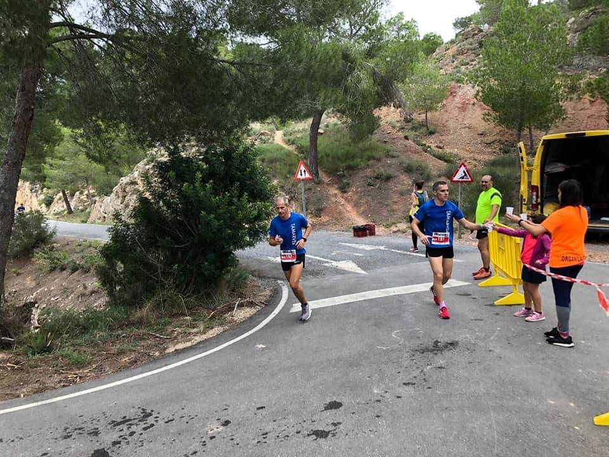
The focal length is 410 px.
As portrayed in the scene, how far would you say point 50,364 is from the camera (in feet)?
17.9

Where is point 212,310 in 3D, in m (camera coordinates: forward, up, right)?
(7.42, -1.48, -1.68)

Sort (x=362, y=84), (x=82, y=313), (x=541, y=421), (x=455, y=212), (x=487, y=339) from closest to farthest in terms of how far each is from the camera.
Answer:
(x=541, y=421) → (x=487, y=339) → (x=455, y=212) → (x=82, y=313) → (x=362, y=84)

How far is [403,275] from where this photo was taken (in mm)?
8727

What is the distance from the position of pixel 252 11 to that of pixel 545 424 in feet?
25.2

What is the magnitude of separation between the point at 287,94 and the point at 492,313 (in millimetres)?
6018

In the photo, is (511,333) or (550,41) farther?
(550,41)

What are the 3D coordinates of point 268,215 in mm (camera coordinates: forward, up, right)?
(8211, 262, -722)

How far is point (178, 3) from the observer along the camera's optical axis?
7094 millimetres

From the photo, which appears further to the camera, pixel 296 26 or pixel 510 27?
pixel 510 27

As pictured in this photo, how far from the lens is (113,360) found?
551 centimetres

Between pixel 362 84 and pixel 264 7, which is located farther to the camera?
pixel 362 84

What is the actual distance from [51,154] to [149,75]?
25.2 meters

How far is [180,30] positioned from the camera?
7.26 metres

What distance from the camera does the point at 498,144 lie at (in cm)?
3088

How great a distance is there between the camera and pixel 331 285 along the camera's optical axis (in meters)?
8.44

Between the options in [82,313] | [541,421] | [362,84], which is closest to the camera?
[541,421]

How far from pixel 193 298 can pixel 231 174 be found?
2.49 m

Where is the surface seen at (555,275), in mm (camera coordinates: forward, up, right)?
(4469, -518, 2751)

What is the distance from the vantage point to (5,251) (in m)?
7.37

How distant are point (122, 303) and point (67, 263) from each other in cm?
1122

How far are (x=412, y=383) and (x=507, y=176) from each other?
21.3m

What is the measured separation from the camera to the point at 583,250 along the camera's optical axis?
4.42 m
